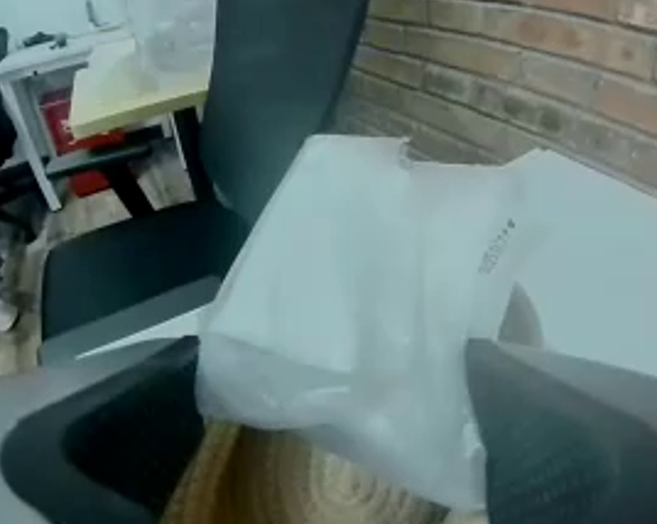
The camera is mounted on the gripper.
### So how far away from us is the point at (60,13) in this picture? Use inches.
58.3 in

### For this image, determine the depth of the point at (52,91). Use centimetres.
141.0 cm

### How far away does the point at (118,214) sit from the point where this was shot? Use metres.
1.582 m

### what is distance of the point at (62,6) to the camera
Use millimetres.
1463 mm

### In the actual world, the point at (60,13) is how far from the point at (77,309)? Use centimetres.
194.3 cm

